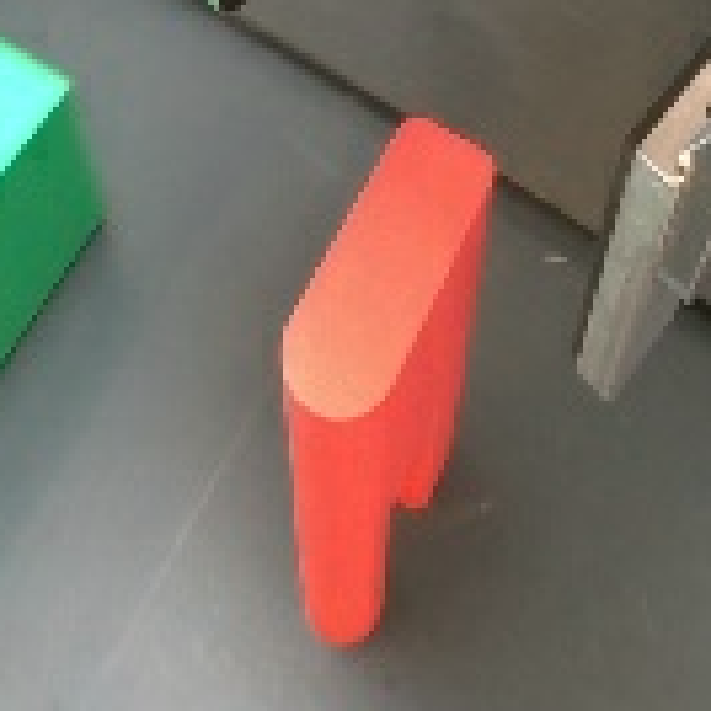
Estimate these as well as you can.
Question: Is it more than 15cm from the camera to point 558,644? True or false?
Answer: true

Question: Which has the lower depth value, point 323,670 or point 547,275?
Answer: point 323,670

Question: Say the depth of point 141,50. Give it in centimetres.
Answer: 34.5

